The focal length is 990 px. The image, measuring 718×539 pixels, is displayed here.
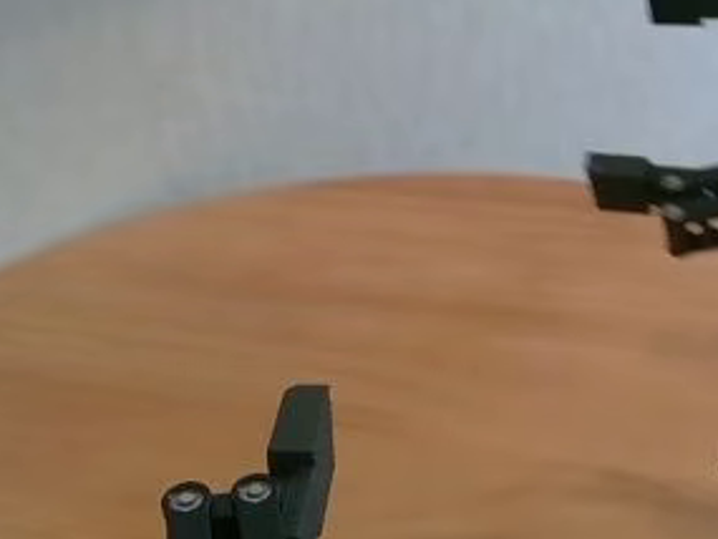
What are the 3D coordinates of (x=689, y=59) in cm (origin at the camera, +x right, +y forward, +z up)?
(34.0, 97.4, 21.6)

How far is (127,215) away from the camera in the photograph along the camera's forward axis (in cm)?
60.1

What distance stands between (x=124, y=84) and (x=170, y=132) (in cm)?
4.4

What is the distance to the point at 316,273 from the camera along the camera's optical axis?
52.2cm

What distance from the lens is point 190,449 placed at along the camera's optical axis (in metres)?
0.420

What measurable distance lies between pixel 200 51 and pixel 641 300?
0.298 m

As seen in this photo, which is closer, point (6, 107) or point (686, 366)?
point (686, 366)

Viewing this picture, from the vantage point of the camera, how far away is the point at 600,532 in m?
0.358

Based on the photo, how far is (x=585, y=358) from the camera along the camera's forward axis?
440 mm

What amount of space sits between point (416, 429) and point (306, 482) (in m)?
0.255

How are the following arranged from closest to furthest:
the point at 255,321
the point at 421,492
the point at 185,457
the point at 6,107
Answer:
the point at 421,492 < the point at 185,457 < the point at 255,321 < the point at 6,107

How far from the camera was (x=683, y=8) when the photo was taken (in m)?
0.314

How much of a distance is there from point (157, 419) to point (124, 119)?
20.9 centimetres

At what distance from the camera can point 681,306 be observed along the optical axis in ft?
1.525

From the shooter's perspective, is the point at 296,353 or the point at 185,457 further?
the point at 296,353

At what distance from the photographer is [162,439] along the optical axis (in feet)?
1.405

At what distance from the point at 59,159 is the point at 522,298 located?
0.874 ft

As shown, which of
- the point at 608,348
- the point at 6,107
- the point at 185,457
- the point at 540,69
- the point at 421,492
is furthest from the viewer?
the point at 540,69

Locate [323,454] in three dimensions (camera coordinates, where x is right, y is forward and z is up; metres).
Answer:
(-0.006, 0.176, -0.031)

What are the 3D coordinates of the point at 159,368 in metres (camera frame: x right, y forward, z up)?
(-0.089, 0.469, -0.044)

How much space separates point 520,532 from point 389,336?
13.3 cm

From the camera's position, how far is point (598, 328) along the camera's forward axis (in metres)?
0.459
